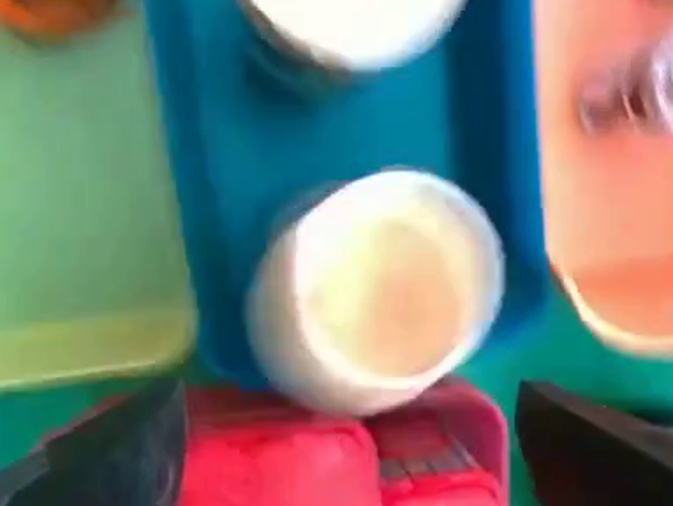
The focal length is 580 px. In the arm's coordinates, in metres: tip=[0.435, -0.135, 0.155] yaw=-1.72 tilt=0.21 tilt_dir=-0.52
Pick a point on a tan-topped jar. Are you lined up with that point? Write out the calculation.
Tan-topped jar: at (376, 290)
Where the gripper would land: (335, 351)
Offset right in the image ~ 0.011 m
Offset up in the image ~ 0.016 m
Image right, in the arm's axes = (cos(yaw), sin(yaw)) = (cos(-1.72), sin(-1.72)) = (-0.149, -0.989)
Image up, in the arm's axes = (-sin(yaw), cos(yaw)) = (0.989, -0.149)
Move = offset right * image right + offset up * image up = 0.011 * (-0.149, -0.989) + 0.016 * (0.989, -0.149) = (0.014, -0.013) m
Target = tip + move = (0.435, -0.135) + (0.014, -0.013) = (0.449, -0.148) m
Length of the move = sqrt(0.014**2 + (-0.013)**2) = 0.019 m
Lined up (within 0.02 m)? 0.019 < 0.02, so yes
